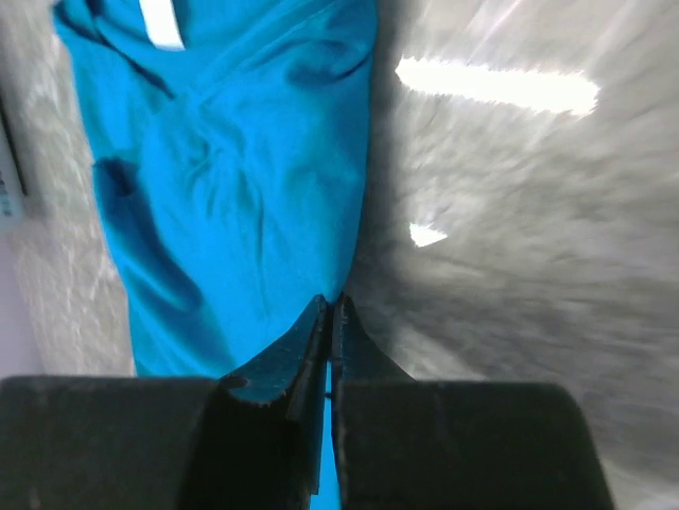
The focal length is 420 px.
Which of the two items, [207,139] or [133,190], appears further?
[133,190]

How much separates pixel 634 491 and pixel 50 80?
39.9cm

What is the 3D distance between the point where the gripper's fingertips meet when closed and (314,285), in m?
0.011

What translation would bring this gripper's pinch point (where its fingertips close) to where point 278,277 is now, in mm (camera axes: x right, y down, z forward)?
(-24, -8, 26)

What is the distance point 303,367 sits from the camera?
0.279 ft

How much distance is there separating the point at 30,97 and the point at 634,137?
42.2cm

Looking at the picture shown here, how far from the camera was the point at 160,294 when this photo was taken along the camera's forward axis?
236 millimetres

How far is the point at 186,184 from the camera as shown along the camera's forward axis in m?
0.203

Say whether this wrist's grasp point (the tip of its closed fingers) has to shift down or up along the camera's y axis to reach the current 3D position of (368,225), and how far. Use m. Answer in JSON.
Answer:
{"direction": "up", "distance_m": 0.028}

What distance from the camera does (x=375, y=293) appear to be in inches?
6.05

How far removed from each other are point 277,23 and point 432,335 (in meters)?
0.117

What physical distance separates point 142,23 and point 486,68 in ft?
0.559

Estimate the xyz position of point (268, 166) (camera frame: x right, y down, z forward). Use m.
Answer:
(-0.029, -0.032, 0.155)

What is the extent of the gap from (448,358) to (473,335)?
0.047 feet

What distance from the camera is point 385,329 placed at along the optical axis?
6.11 inches

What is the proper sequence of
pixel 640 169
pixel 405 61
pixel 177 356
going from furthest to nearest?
pixel 177 356, pixel 405 61, pixel 640 169

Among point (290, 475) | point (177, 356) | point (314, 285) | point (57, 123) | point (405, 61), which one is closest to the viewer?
point (290, 475)

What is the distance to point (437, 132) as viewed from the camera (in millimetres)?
120

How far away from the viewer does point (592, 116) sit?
94mm

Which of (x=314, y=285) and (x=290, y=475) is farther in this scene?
(x=314, y=285)

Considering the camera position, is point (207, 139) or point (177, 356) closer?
point (207, 139)

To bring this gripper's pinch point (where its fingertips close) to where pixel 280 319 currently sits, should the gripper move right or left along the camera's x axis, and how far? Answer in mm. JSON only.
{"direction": "left", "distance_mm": 24}

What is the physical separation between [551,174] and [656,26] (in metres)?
0.035

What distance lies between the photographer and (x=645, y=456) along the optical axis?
0.354 feet

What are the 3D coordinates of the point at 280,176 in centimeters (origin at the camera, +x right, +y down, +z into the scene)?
(-2.4, -2.7, 14.8)

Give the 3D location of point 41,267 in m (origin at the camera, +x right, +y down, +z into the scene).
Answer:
(-0.363, 0.017, 0.490)

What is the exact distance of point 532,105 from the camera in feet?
0.334
